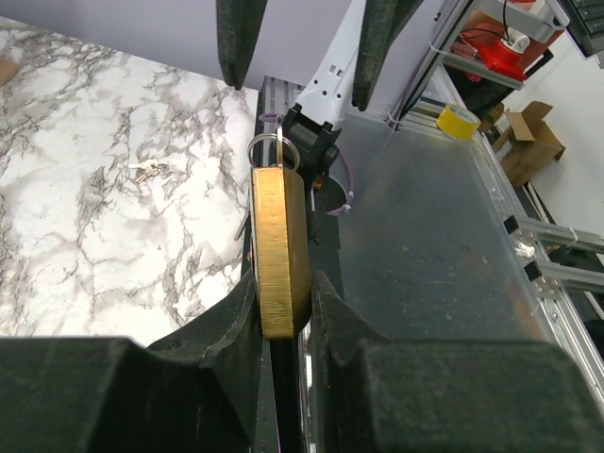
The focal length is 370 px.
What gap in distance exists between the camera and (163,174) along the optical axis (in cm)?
54.3

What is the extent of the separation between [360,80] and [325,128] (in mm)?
385

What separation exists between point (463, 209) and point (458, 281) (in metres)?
0.194

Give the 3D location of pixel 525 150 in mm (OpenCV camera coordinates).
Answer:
(1404, -511, 2330)

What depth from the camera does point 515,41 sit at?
1.221m

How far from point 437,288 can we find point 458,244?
0.127 metres

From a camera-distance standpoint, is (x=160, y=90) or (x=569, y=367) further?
(x=160, y=90)

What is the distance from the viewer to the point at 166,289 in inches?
17.34

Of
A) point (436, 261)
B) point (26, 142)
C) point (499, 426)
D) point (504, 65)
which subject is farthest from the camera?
point (504, 65)

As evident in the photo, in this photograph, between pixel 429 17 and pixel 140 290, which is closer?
pixel 140 290

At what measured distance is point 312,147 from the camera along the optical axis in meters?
0.489

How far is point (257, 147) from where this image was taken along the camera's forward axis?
644 millimetres

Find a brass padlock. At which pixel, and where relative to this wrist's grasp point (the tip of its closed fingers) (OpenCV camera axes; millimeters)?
[276,227], offset (-1, -20, -51)

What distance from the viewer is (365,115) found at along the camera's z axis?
83.3 centimetres

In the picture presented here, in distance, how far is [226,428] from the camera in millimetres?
78

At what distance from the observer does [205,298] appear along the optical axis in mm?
450

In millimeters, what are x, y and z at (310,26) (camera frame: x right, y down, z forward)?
(12, -392, 706)

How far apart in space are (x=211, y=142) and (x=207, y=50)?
0.233 metres
